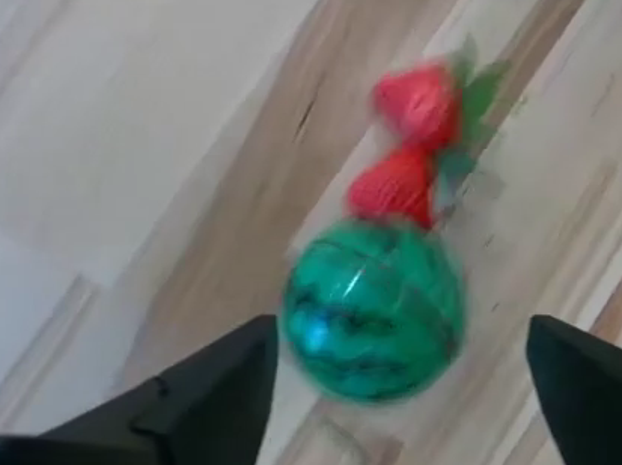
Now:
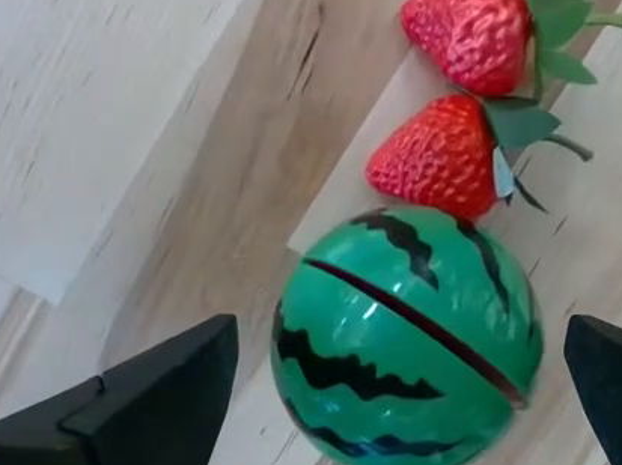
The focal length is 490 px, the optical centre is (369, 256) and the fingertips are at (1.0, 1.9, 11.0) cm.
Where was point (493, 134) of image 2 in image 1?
[433, 172]
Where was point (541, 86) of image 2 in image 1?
[469, 141]
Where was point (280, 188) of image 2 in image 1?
[284, 206]
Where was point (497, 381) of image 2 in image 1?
[435, 334]
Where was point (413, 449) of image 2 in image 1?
[381, 366]
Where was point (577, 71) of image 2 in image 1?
[491, 132]
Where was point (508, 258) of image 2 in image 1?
[446, 260]
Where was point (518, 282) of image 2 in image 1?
[451, 278]
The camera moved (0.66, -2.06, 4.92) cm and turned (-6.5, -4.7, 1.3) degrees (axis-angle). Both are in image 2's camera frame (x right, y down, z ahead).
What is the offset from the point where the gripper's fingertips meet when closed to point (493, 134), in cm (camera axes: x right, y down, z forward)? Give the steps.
Same point in image 1: (433, 172)
Lens distortion: small
Corrected for the turn = (433, 172) rotated by (6.5, 4.7, -1.3) degrees = (474, 110)
Shift in y = 110 − 134 = -24 px
Pixels from centre = 110 − 256 = -146 px
Depth = (focal length × move down − pixels from centre × move ahead) / shift = (490 × (-2.06) − (-146) × 4.92) / (-24) = (-1009.4 − (-718.32)) / (-24) = -291.08 / (-24) = 12.1 cm
Right of the camera = (x − centre x) × depth / focal length = (493 − 369) × 12.1 / 490 = 3.1 cm
Down from the camera = (y − centre y) × depth / focal length = (134 − 256) × 12.1 / 490 = -3.0 cm
From the fingertips = (right, down, depth) − fingertips = (3.1, -3.0, 12.1) − (1.0, 1.9, 11.0) = (2.1, -4.9, 1.1) cm
Between the fingers? no
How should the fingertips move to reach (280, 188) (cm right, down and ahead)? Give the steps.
Same point in image 1: (284, 206)
Lens distortion: small
Corrected for the turn = (284, 206) rotated by (6.5, 4.7, -1.3) degrees = (322, 151)
Shift in x = 322 − 280 = 42 px
Pixels from centre = 322 − 369 = -47 px
Depth = (focal length × move right − pixels from centre × move ahead) / shift = (490 × 0.66 − (-47) × 4.92) / 42 = (323.4 − (-231.24)) / 42 = 554.64 / 42 = 13.2 cm
Right of the camera = (x − centre x) × depth / focal length = (280 − 369) × 13.2 / 490 = -2.4 cm
Down from the camera = (y − centre y) × depth / focal length = (188 − 256) × 13.2 / 490 = -1.8 cm
From the fingertips = (right, down, depth) − fingertips = (-2.4, -1.8, 13.2) − (1.0, 1.9, 11.0) = (-3.4, -3.7, 2.2) cm
Between the fingers? no
